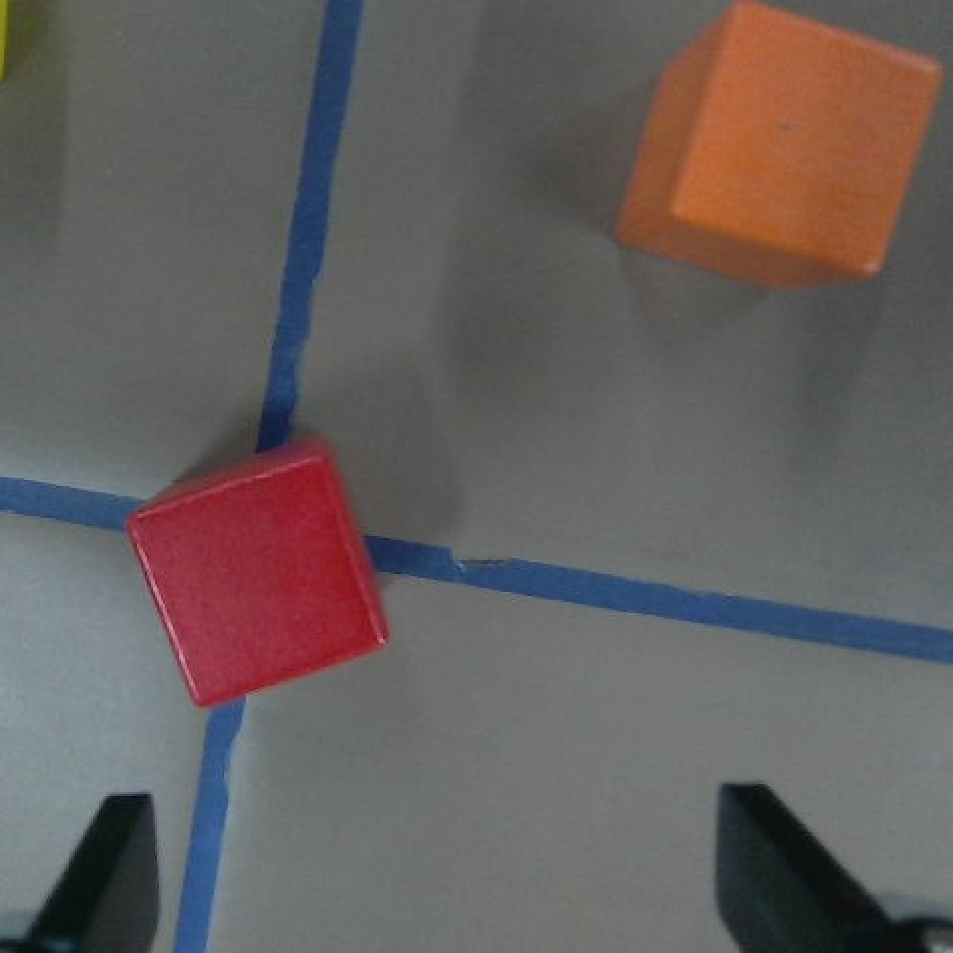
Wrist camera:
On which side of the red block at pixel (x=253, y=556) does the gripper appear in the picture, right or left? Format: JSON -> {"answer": "right"}
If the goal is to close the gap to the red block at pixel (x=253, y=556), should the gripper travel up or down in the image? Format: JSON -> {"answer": "up"}
